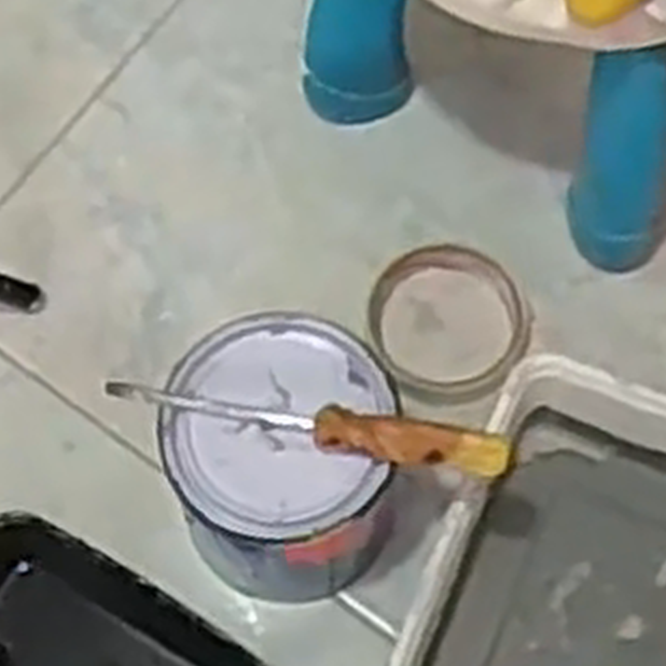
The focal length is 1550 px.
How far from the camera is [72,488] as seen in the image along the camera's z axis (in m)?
0.812

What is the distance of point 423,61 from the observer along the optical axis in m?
0.894

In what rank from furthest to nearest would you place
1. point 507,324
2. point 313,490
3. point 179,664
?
point 507,324 > point 179,664 > point 313,490

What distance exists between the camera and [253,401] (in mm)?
698

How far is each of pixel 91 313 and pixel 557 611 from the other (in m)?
0.298

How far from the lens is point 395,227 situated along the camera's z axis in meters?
0.860

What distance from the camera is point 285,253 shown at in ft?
2.827

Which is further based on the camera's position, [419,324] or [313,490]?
[419,324]

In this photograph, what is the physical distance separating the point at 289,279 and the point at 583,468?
0.189 m

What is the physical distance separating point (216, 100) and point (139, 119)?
0.046 metres

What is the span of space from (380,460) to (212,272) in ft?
0.730

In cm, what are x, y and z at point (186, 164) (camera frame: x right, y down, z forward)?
(-8.3, -9.5, 88.5)

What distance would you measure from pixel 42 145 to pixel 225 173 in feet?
0.344

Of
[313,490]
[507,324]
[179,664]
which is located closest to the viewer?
[313,490]

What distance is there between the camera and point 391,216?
0.863m

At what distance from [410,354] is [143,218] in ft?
0.557

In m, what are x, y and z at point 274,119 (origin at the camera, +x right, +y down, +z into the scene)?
(-0.033, -0.121, 0.890)

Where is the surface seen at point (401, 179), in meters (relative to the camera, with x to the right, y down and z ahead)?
(0.039, -0.086, 0.880)

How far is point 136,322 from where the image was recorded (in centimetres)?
85.0

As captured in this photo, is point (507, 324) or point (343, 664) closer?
point (343, 664)

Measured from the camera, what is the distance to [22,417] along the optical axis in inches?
32.62

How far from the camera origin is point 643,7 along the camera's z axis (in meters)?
0.682

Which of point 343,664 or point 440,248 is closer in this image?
point 343,664
